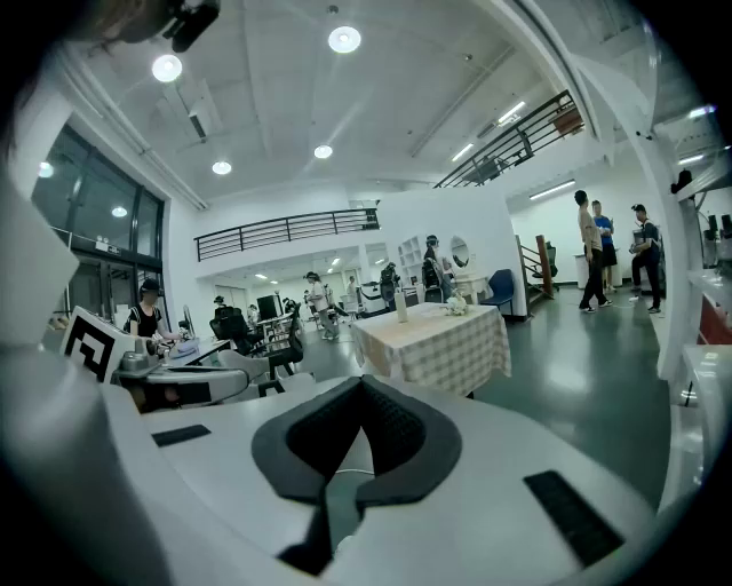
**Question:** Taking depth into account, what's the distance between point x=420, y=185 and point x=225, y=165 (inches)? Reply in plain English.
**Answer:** The vector from point x=420, y=185 to point x=225, y=165 has a length of 277.5 in.

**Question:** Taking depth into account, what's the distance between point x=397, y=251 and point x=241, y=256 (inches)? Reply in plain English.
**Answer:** The vector from point x=397, y=251 to point x=241, y=256 has a length of 180.9 in.

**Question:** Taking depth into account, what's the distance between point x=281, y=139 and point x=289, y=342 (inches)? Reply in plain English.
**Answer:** The vector from point x=281, y=139 to point x=289, y=342 has a length of 210.7 in.

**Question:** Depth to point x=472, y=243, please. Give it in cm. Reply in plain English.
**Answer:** The z-distance from the camera to point x=472, y=243 is 264.0 cm.

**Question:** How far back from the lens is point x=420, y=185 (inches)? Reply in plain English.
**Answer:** Point x=420, y=185 is at a depth of 259.1 in.

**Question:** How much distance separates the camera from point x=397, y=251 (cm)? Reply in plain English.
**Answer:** The range from the camera to point x=397, y=251 is 474.2 cm.

